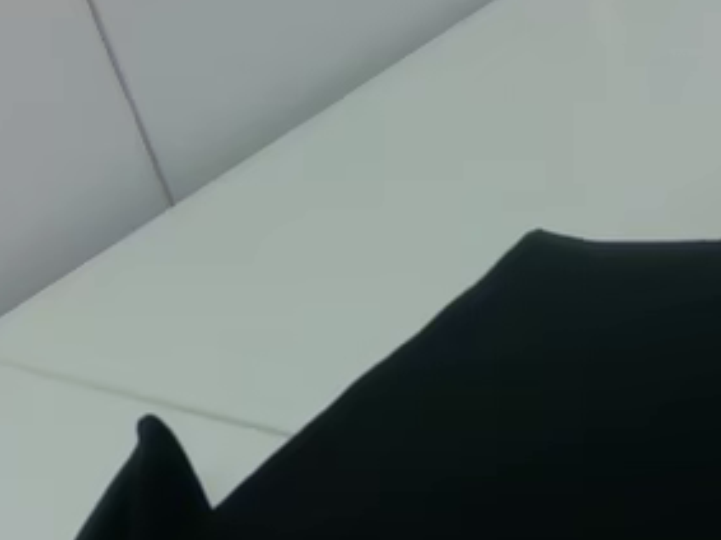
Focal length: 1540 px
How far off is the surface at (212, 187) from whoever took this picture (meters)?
0.937
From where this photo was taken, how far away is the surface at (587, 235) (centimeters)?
69.7
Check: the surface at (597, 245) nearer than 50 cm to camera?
No.
